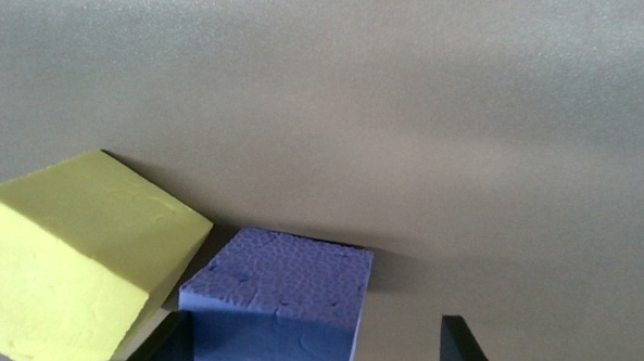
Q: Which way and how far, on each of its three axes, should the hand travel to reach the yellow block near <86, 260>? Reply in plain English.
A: It's 8 cm left, 4 cm up and 2 cm back.
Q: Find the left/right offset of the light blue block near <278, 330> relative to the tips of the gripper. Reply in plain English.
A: About 1 cm left.
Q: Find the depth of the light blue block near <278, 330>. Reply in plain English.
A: I'd estimate 14 cm.
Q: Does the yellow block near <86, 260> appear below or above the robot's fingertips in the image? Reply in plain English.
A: In the image, the yellow block near <86, 260> is above the robot's fingertips.
